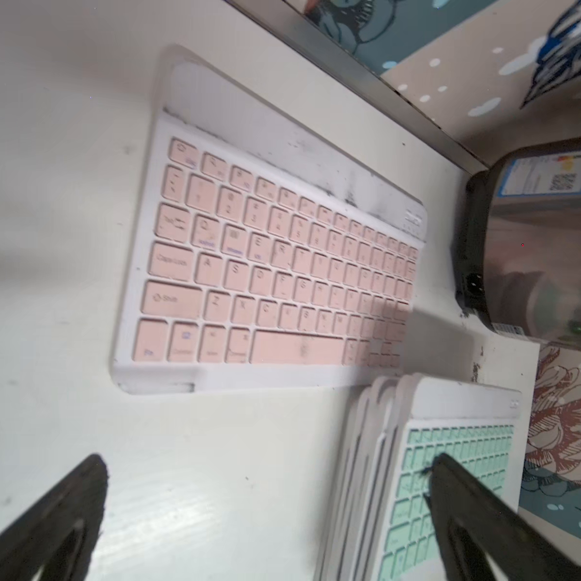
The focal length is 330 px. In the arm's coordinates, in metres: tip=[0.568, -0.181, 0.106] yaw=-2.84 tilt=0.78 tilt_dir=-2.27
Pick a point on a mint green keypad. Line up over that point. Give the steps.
Mint green keypad: at (479, 446)
Spot straight below the gripper: (157, 384)
Error right in the image ≈ 0.280 m
Error up in the image ≈ -0.107 m
Image right, in the arm's axes = (cos(yaw), sin(yaw)) = (cos(-2.84), sin(-2.84)) = (-0.955, -0.297)
Image up, in the arm's axes = (-sin(yaw), cos(yaw)) = (0.297, -0.955)
Move = error right * image right + error up * image up = 0.280 * (-0.955, -0.297) + (-0.107) * (0.297, -0.955) = (-0.299, 0.019) m
Target = tip + move = (0.568, -0.181) + (-0.299, 0.019) = (0.269, -0.162) m
Distance to move = sqrt((-0.299)^2 + 0.019^2) = 0.300 m
Already lined up (within 0.02 m)? 0.300 >= 0.02, so no
